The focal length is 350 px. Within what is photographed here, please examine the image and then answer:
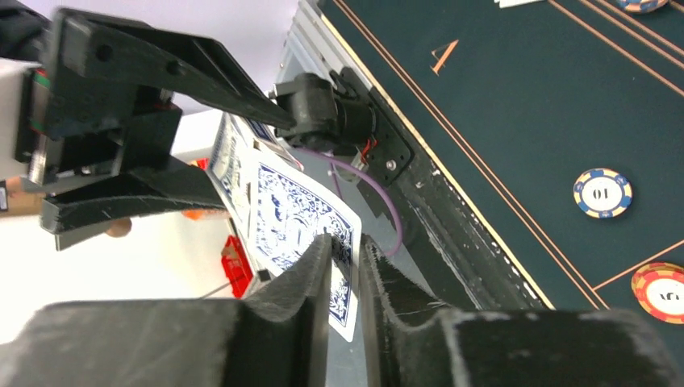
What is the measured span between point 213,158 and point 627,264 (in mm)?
345

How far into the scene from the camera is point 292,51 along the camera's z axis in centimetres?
66.9

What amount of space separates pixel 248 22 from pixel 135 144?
49.5 centimetres

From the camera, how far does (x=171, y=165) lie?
0.25 metres

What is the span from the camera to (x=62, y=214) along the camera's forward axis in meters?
0.18

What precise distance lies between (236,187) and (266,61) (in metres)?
0.56

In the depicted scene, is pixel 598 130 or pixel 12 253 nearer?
pixel 598 130

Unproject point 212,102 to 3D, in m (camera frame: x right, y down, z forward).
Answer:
(-0.077, -0.054, 0.198)

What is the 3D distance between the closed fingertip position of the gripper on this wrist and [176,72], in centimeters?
13.3

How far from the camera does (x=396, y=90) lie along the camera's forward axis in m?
0.48

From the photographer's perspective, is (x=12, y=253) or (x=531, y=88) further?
(x=12, y=253)

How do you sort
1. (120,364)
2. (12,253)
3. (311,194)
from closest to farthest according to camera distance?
(120,364) < (311,194) < (12,253)

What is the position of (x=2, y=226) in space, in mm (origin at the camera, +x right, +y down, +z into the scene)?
(-1768, 146, 1769)

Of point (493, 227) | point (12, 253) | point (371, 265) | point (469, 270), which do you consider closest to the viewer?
point (371, 265)

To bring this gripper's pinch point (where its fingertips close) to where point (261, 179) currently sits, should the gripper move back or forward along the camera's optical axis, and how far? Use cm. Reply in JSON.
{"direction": "forward", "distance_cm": 3.6}

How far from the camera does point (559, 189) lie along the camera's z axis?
0.33 metres

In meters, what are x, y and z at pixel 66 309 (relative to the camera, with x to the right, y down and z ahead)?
(-0.028, 0.011, 0.034)

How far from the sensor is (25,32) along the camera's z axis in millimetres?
188

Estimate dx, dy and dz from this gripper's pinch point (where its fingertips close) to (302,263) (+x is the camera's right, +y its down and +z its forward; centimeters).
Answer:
(-1.2, -0.6, -4.1)

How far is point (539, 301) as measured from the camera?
0.35 metres

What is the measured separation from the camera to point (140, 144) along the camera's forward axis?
0.23 metres

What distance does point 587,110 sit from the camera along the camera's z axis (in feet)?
1.00

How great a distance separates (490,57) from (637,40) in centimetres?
12.7

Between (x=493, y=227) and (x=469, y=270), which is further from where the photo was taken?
(x=469, y=270)

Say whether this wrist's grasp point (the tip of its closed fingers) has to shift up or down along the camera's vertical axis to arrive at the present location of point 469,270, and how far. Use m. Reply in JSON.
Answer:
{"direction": "down", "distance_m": 0.058}

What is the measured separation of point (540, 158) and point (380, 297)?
0.32m

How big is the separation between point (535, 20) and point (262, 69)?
1.734ft
